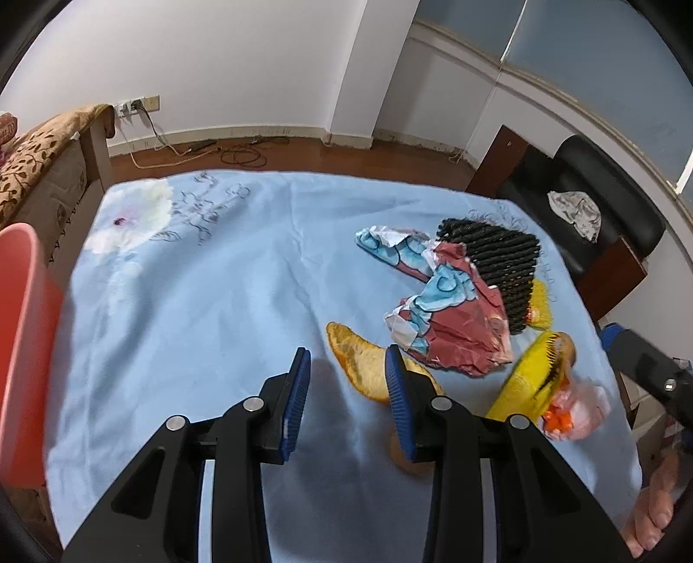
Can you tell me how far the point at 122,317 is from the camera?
0.113 meters

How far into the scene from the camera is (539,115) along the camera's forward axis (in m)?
1.204

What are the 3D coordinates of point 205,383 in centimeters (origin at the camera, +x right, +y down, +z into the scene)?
(-7.2, 5.0, 11.6)

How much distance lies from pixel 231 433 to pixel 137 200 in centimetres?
20.5

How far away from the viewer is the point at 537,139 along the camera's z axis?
1.299 meters

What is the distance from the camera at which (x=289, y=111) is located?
4.088 ft

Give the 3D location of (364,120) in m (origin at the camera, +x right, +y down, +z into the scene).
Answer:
(0.103, -0.957, 1.337)

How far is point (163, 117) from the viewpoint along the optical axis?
0.958 m

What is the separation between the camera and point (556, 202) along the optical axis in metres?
0.896

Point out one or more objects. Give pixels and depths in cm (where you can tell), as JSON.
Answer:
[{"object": "blue sheet", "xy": [194, 303], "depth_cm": 14.0}, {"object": "black chair", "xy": [580, 207]}, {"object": "orange peel", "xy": [359, 364], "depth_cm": 13.5}, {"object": "yellow bag", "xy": [528, 381], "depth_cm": 12.4}]

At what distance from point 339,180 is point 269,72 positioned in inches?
52.61

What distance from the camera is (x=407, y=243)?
0.184 meters

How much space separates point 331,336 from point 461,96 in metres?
2.167

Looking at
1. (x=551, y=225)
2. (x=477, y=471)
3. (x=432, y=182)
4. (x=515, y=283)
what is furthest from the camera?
(x=432, y=182)

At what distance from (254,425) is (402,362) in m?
0.062

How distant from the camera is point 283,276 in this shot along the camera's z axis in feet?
0.553

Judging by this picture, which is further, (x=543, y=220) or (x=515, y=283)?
(x=543, y=220)

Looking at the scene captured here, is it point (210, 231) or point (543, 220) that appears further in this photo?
point (543, 220)
